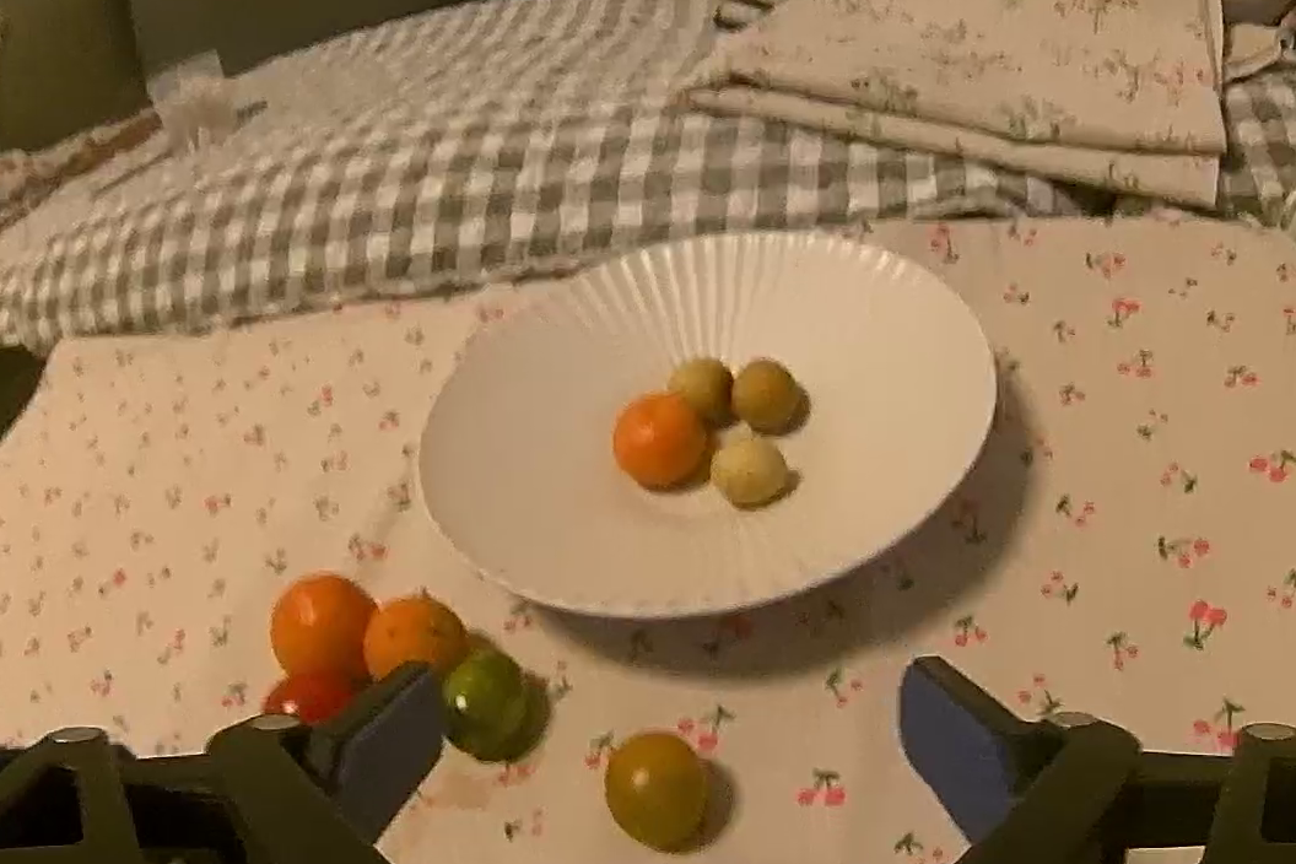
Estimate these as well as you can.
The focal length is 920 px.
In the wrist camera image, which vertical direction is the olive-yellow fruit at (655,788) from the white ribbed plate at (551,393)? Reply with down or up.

Down.

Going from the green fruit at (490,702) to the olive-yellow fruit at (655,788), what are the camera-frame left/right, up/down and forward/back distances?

5.2 cm right, then 1.3 cm down, then 3.6 cm back.

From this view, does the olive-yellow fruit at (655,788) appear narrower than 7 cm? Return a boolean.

True

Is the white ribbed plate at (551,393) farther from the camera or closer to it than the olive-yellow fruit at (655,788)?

Farther.

